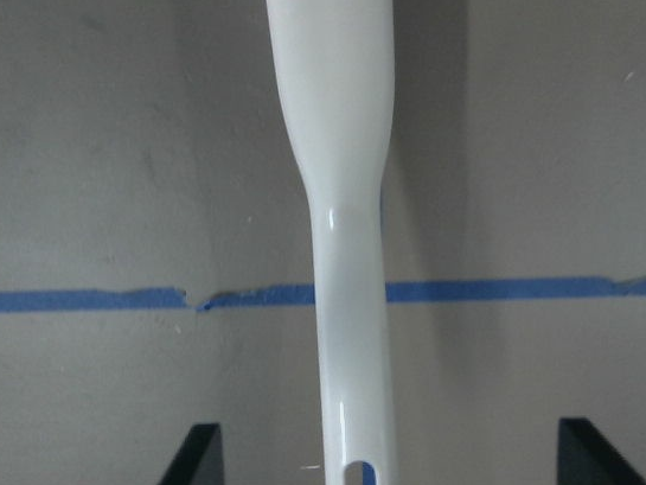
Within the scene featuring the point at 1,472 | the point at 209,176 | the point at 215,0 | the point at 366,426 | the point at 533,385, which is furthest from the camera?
the point at 1,472

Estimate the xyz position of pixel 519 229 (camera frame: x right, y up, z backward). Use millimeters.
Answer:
(85, 6, -233)

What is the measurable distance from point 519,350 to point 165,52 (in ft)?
0.655

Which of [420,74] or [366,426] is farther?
[420,74]

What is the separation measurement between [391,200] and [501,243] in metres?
0.052

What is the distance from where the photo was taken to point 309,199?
0.182 meters

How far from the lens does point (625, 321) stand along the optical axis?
9.54 inches

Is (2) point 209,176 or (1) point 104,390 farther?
(1) point 104,390

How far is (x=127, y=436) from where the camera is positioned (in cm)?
27.1

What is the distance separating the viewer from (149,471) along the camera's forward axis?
27.6cm

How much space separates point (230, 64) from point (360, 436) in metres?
0.148

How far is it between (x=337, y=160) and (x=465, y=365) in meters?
0.129

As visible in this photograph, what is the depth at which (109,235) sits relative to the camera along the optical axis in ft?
0.795

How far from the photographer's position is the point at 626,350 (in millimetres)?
246

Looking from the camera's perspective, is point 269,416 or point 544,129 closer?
point 544,129

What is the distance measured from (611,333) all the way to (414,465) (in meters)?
0.112

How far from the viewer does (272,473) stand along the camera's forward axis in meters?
0.273

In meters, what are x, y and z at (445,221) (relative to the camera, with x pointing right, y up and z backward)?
(0.052, 0.009, -0.233)

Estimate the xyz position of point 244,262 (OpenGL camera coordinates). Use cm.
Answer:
(-3.4, -0.9, -24.3)

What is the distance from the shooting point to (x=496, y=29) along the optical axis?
0.210 metres

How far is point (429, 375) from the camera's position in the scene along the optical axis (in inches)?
10.00

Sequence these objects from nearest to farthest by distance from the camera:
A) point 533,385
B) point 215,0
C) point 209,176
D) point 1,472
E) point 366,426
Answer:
point 366,426 → point 215,0 → point 209,176 → point 533,385 → point 1,472

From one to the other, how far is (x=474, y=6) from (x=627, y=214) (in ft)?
0.359
